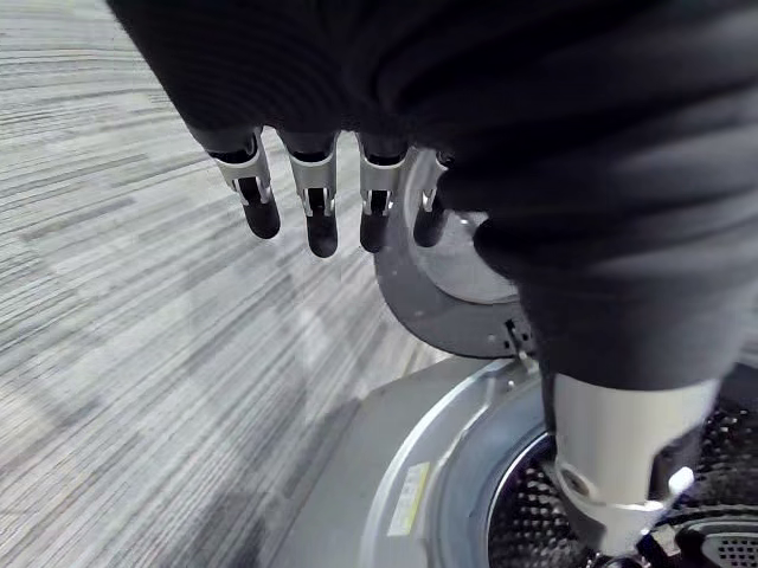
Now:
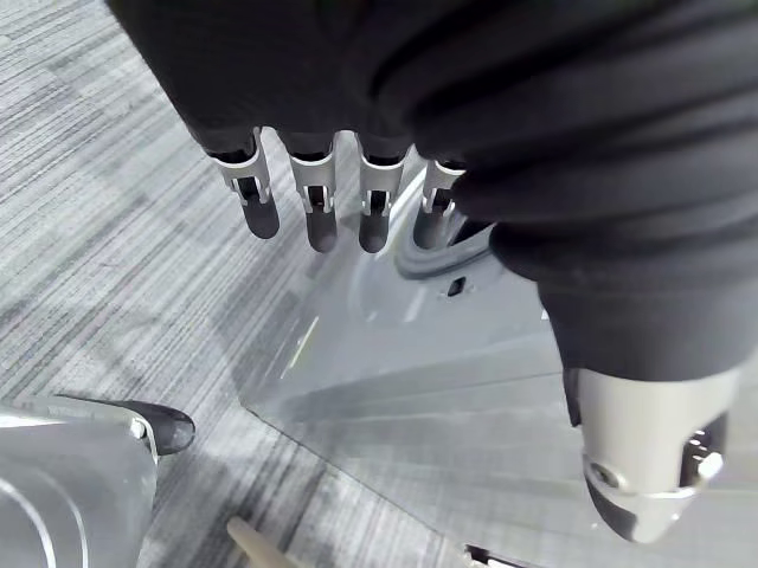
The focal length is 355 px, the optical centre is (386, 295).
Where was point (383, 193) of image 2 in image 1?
on the gripper
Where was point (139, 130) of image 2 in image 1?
[59, 350]
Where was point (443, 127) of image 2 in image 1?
on the gripper
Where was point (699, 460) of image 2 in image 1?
on the gripper
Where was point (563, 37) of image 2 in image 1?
on the gripper
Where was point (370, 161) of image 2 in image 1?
on the gripper
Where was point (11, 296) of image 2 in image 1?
out of view
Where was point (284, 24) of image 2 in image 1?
on the gripper
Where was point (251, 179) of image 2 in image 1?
on the gripper
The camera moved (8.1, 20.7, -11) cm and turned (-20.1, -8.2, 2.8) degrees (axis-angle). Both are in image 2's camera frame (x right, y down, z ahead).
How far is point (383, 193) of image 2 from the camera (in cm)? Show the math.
Match in image 1: it moves with the camera, so can't triangulate
Estimated depth ~ 15.6 cm
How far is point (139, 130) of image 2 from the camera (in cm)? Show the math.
Match in image 1: (59, 350)
Lens distortion: small
Without the rotation = (59, 350) rotated by (20.1, 8.2, -2.8) degrees = (142, 238)
Parallax in y = 238 - 130 = 108 px
Pixels from centre = 238 - 295 = -57 px
Depth = (focal length * move down - pixels from centre * move ahead) / parallax = (355 * 20.7 - (-57) * (-11)) / 108 = (7348.5 - 627) / 108 = 6721.5 / 108 = 62.2 cm
